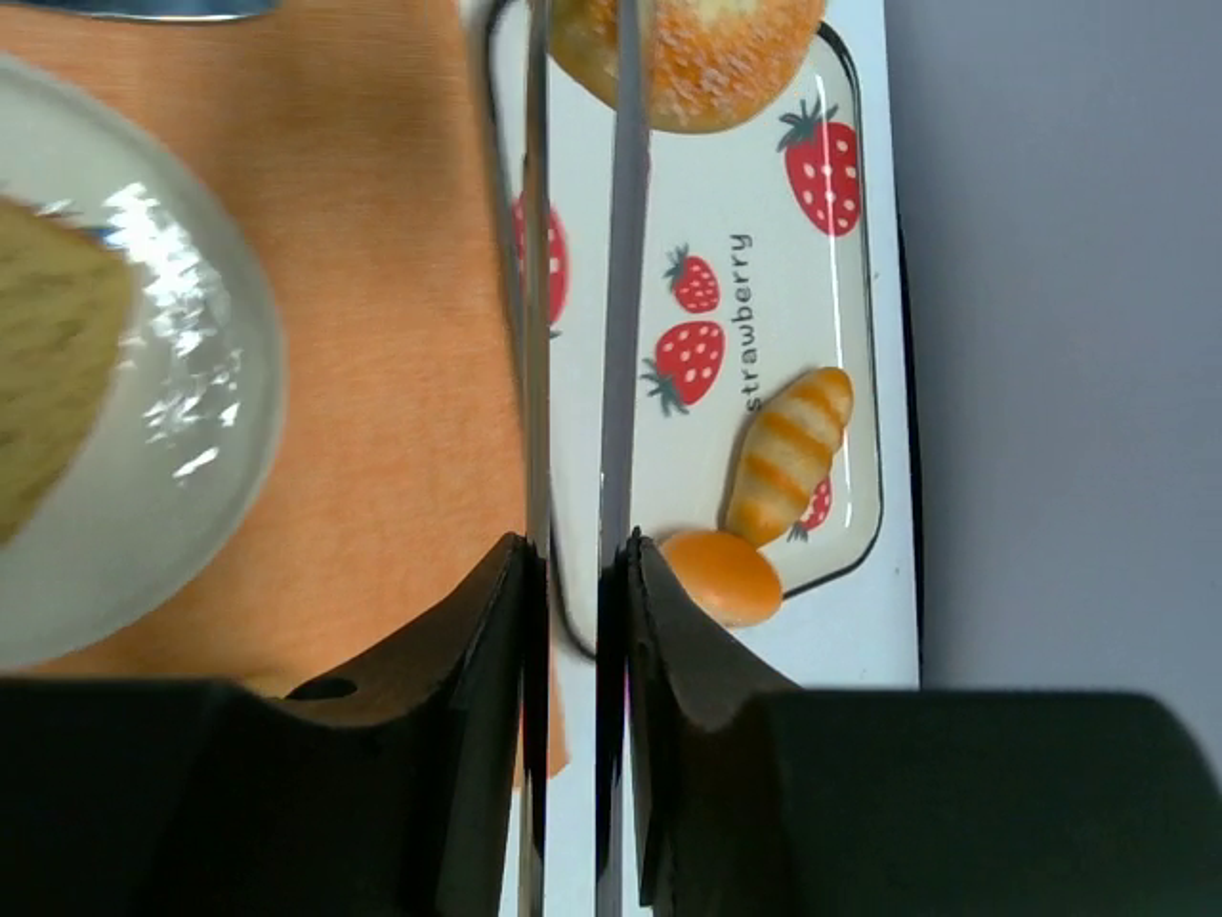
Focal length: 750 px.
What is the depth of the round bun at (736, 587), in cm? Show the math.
True span ≈ 6.5 cm
Opposite edges: (683, 534), (767, 617)
Apparent span = √((767 − 683)² + (617 − 534)²) = 118 px
Depth = focal length × true span ÷ apparent span = 750 × 6.5 ÷ 118 = 41.3 cm
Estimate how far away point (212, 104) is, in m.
0.287
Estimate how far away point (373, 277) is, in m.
0.323
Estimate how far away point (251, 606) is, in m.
0.311
